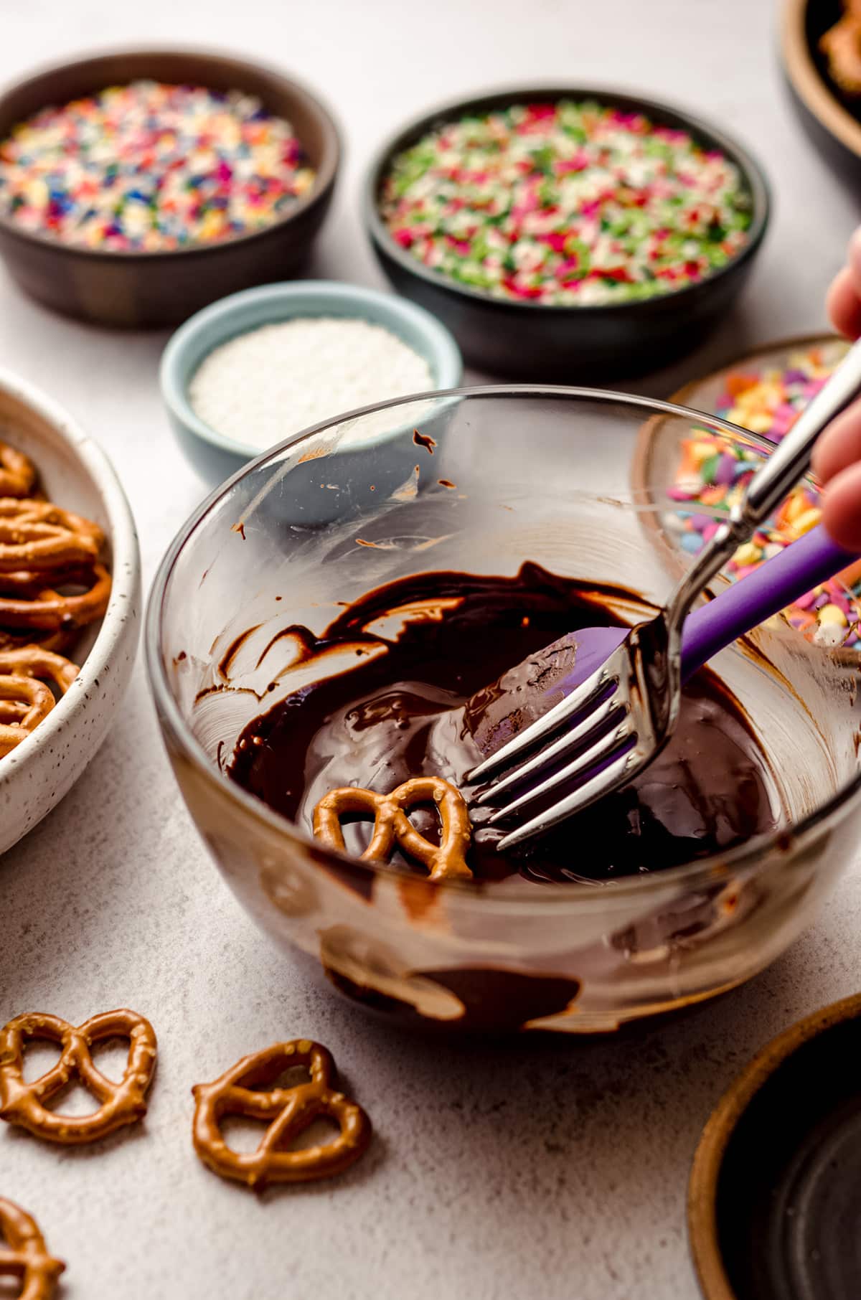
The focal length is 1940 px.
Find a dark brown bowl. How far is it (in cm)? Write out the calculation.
Location: (567, 328)
Edges: (380, 262), (742, 281)
Span in pixels = sqrt((742 - 380)**2 + (281 - 262)**2) = 362 px
Physical span ~ 12.0 cm
Distance = focal length * physical span / span in pixels = 1940 * 12.0 / 362 = 64.3 cm
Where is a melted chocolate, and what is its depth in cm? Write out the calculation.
Location: (441, 732)
Edges: (289, 697), (777, 802)
Span in pixels = sqrt((777 - 289)**2 + (802 - 697)**2) = 499 px
Physical span ~ 13.2 cm
Distance = focal length * physical span / span in pixels = 1940 * 13.2 / 499 = 51.3 cm
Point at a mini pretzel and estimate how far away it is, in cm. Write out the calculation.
Location: (280, 1117)
Edges: (194, 1120), (367, 1117)
Span in pixels = sqrt((367 - 194)**2 + (1120 - 1117)**2) = 173 px
Physical span ~ 4.2 cm
Distance = focal length * physical span / span in pixels = 1940 * 4.2 / 173 = 47.1 cm
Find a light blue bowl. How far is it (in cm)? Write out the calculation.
Location: (275, 311)
Edges: (166, 402), (444, 326)
Span in pixels = sqrt((444 - 166)**2 + (402 - 326)**2) = 288 px
Physical span ~ 9.4 cm
Distance = focal length * physical span / span in pixels = 1940 * 9.4 / 288 = 63.3 cm
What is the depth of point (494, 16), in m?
0.853
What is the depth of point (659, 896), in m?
0.428
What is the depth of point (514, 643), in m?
0.536
